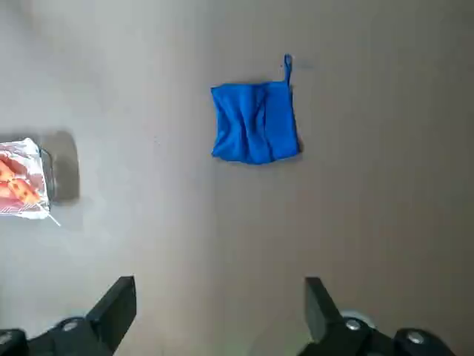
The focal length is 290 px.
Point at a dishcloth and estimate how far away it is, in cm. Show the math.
Location: (256, 122)
Edges: (215, 115), (293, 107)
Size in pixels = sqrt((293 - 215)**2 + (115 - 107)**2) = 78 px
Physical size ~ 14.5 cm
Distance from the camera = focal length * physical size / size in pixels = 290 * 14.5 / 78 = 53.9 cm
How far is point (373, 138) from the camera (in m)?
0.54
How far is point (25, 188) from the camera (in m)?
0.56
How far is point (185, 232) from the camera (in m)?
0.60
